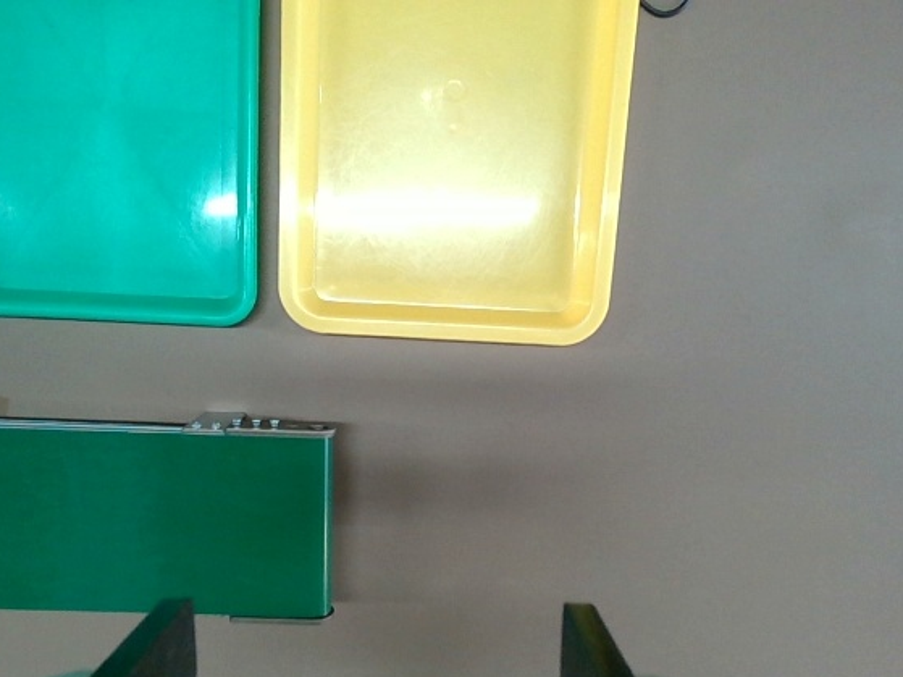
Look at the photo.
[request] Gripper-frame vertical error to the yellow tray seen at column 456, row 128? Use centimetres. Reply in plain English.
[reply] The gripper's vertical error to the yellow tray seen at column 456, row 128, expressed in its own frame, is 23.0 centimetres up.
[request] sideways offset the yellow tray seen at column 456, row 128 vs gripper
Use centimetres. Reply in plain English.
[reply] Taken left-right from the claw, the yellow tray seen at column 456, row 128 is located 3.9 centimetres to the right.
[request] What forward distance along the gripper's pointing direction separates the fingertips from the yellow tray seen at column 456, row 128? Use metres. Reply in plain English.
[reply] Only counting the approach direction, the yellow tray seen at column 456, row 128 is forward of the fingertip plane by 0.367 metres.
